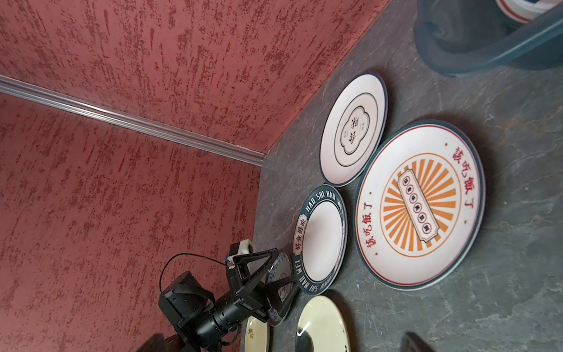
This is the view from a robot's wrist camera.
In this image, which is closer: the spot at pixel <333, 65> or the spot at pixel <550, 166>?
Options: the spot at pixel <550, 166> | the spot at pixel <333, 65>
the spot at pixel <550, 166>
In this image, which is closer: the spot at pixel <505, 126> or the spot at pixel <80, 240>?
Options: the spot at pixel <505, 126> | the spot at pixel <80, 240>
the spot at pixel <505, 126>
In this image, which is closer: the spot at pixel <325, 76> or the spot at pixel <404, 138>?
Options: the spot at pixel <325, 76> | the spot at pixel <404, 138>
the spot at pixel <404, 138>
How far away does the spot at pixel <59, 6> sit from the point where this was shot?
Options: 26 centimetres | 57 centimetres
57 centimetres
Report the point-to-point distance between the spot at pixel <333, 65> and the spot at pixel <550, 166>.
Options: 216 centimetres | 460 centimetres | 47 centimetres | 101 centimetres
47 centimetres
